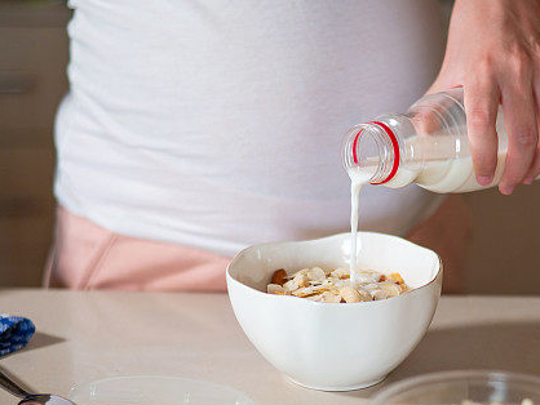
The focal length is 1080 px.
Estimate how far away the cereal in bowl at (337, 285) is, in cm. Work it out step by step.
Opposite edges: (270, 281), (408, 290)
Actual size: about 11.1 cm
Apparent size = sqrt((408 - 270)^2 + (290 - 281)^2) = 138 px
Depth = focal length * actual size / apparent size = 1080 * 11.1 / 138 = 86.9 cm
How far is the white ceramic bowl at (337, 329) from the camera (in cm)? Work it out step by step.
Opposite edges: (227, 293), (441, 293)
Actual size: about 16.1 cm
Apparent size = 441 - 227 = 214 px
Depth = focal length * actual size / apparent size = 1080 * 16.1 / 214 = 81.3 cm
